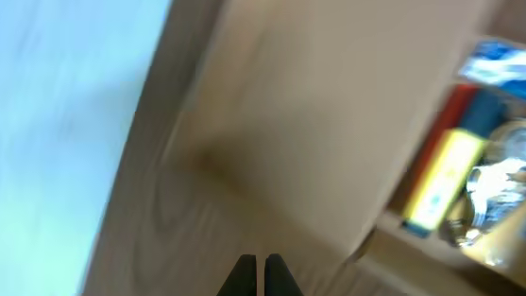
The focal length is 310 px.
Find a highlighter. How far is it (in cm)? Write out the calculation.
Pixel: (462, 143)
Opposite edges: (409, 231), (494, 92)
Apparent size = √((494 - 409)² + (231 - 92)²) = 163 px
True size ≈ 11.8 cm
Distance = focal length · true size / apparent size = 310 · 11.8 / 163 = 22.4 cm
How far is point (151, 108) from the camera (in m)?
0.397
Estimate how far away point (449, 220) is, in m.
0.242
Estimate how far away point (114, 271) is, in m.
0.414
